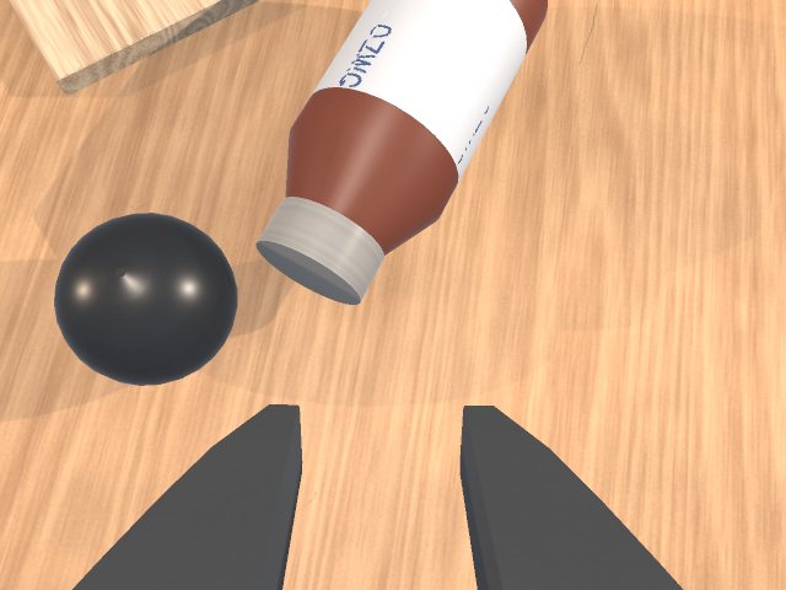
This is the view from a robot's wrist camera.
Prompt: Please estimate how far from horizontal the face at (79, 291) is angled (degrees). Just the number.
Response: 29

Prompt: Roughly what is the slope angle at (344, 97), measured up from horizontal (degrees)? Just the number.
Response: 25

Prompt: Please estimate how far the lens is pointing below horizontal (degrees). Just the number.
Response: 73

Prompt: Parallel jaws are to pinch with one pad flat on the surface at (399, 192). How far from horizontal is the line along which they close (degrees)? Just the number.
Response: 43

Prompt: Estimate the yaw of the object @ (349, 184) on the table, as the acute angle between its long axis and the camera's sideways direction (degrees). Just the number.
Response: 63

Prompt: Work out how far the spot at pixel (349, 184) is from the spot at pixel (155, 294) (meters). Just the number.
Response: 0.05

